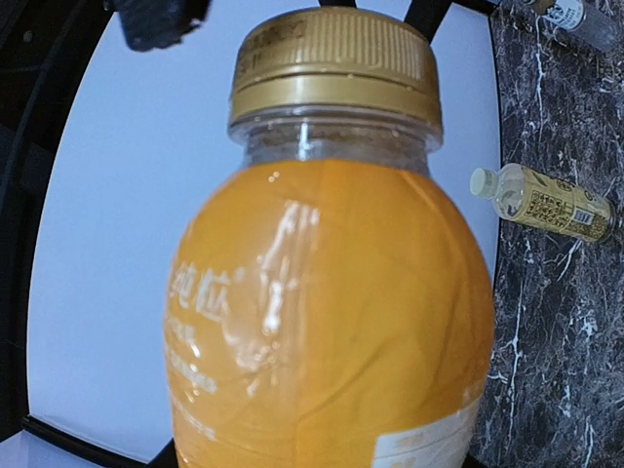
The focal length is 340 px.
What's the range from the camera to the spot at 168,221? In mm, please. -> 575 millimeters
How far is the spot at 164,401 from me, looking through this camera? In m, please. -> 0.540 meters
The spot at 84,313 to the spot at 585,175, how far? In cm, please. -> 87.7 centimeters
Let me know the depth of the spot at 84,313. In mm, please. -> 543 millimeters
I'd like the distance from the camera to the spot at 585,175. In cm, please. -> 34.8 centimeters
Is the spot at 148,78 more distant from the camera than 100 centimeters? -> no
